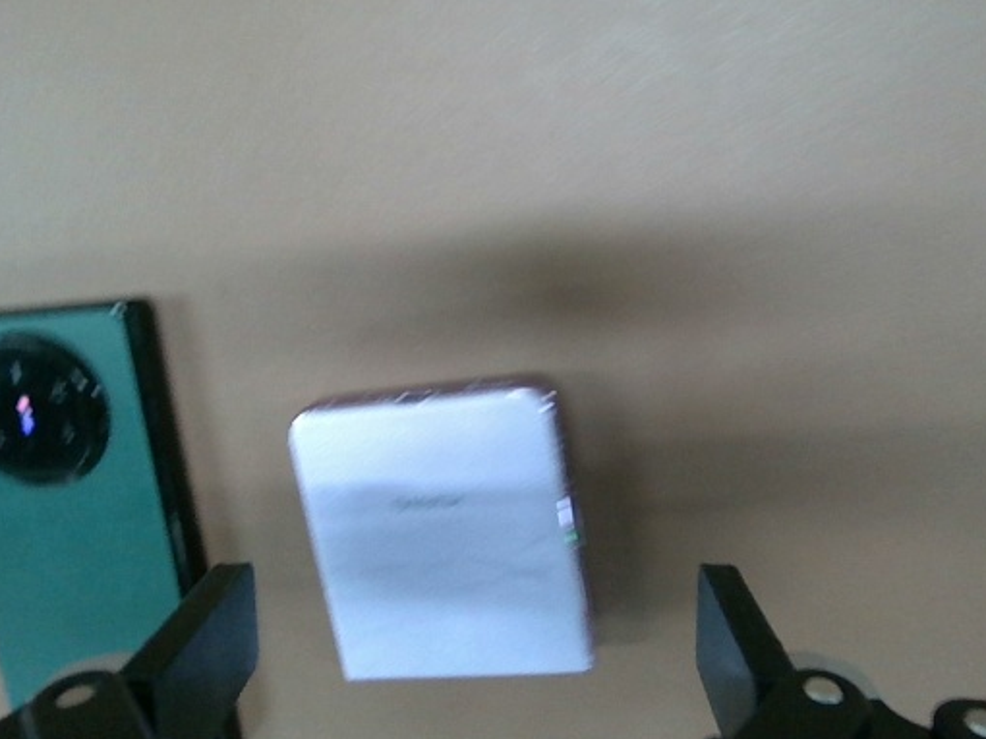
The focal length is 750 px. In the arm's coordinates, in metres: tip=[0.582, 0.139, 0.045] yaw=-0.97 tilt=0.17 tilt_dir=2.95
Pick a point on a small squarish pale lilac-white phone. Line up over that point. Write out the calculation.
Small squarish pale lilac-white phone: pixel (439, 527)
Where the gripper would land: (503, 498)
Gap right in the image ≈ -0.018 m
Gap up in the image ≈ -0.010 m
Image right, in the arm's axes = (cos(yaw), sin(yaw)) = (cos(-0.97), sin(-0.97)) = (0.565, -0.825)
Image up, in the arm's axes = (-sin(yaw), cos(yaw)) = (0.825, 0.565)
Move = gap right · image right + gap up · image up = -0.018 · (0.565, -0.825) + (-0.010) · (0.825, 0.565) = (-0.018, 0.009) m
Goal = tip + move = (0.582, 0.139) + (-0.018, 0.009) = (0.564, 0.148) m
Distance to move = √((-0.018)² + 0.009²) = 0.02012 m
Lined up already (within 0.02 m)? 0.02012 ≥ 0.02, so no
